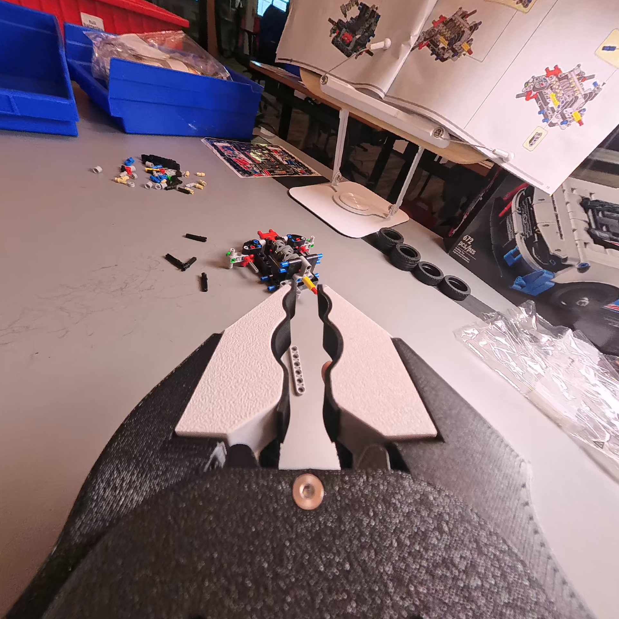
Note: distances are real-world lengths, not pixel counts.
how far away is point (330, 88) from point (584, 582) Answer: around 57.2 cm
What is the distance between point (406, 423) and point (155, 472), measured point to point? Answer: around 5.9 cm
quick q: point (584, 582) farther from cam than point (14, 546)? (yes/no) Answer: yes
